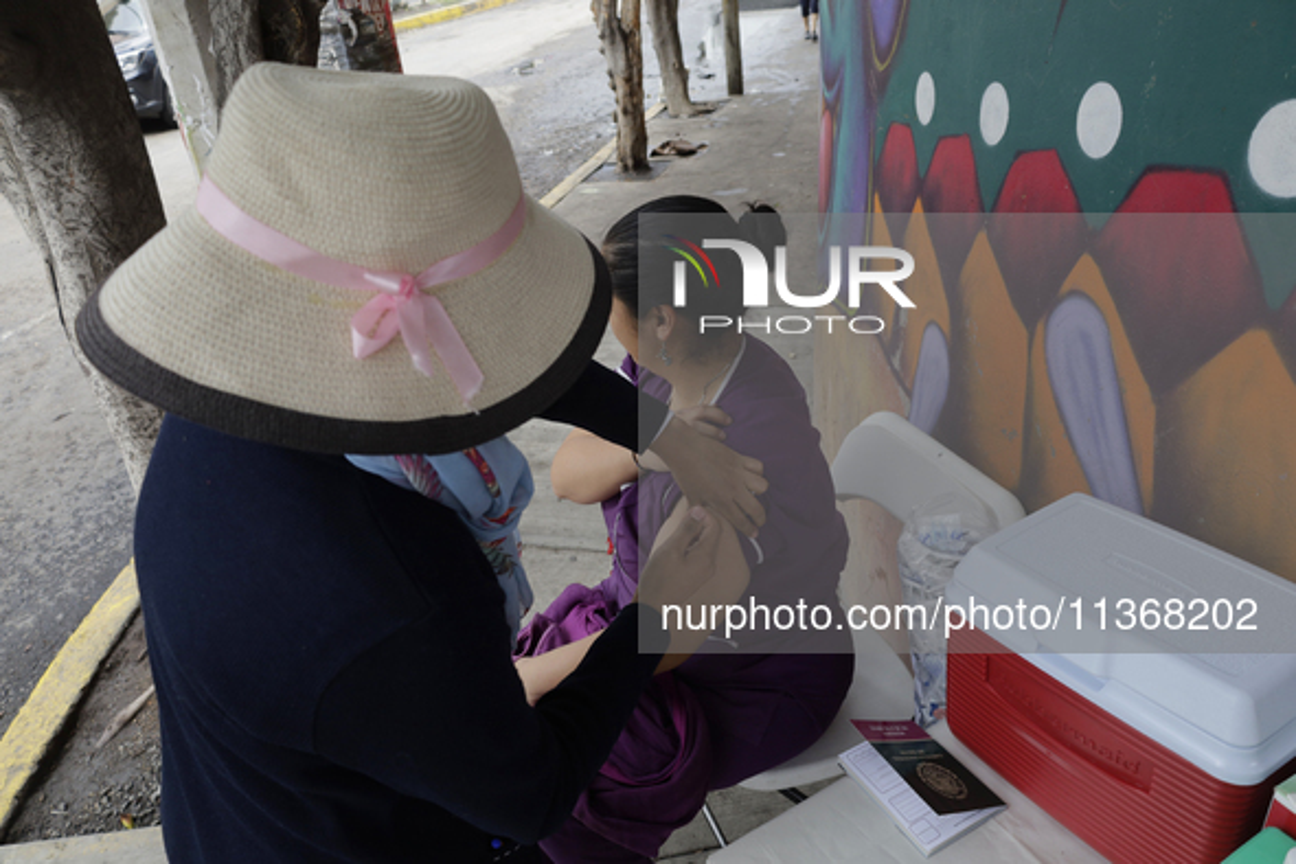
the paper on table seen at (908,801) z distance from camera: 39.6 inches.
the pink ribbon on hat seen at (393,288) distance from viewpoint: 29.5 inches.
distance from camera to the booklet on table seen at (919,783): 40.1 inches.
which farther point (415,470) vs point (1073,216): Point (1073,216).
